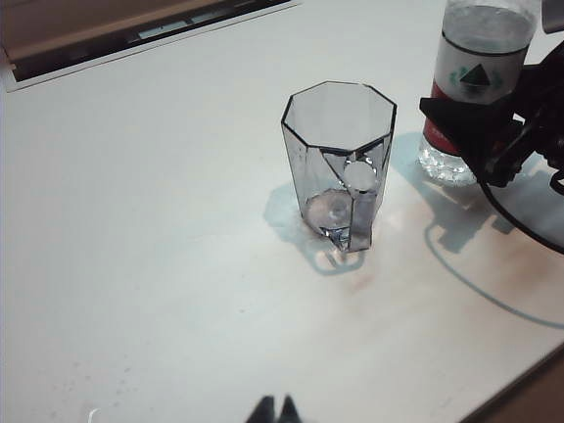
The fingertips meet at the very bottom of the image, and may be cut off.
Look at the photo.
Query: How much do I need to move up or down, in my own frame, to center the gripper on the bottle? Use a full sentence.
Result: The up/down offset of the bottle from the tool axis, in the gripper's own frame, is 5.2 cm up.
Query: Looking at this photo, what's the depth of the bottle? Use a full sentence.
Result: The bottle sits 30.8 cm from the camera.
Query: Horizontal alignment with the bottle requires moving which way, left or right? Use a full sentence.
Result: To grasp the bottle, the jaws have to slide right.
